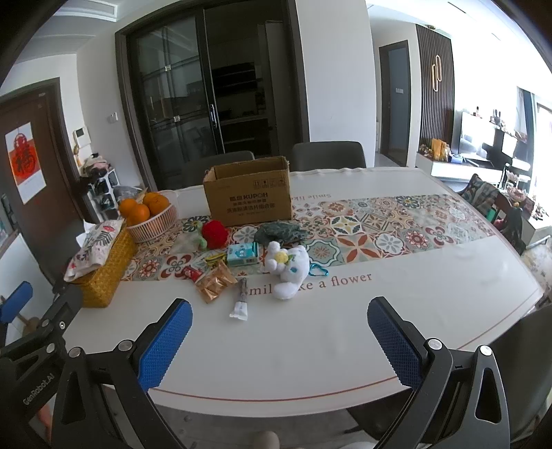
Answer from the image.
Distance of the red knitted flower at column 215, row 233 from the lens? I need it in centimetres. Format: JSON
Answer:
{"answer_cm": 52.3}
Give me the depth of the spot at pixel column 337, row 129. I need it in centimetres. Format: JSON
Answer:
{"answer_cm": 154.9}
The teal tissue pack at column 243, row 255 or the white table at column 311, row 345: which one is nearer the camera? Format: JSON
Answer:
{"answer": "white table"}
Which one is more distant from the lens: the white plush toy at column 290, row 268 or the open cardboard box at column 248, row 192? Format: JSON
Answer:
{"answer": "open cardboard box"}
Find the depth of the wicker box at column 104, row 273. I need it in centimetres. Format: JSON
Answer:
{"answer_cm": 41.1}
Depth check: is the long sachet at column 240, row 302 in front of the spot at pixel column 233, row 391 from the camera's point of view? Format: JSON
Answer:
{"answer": false}
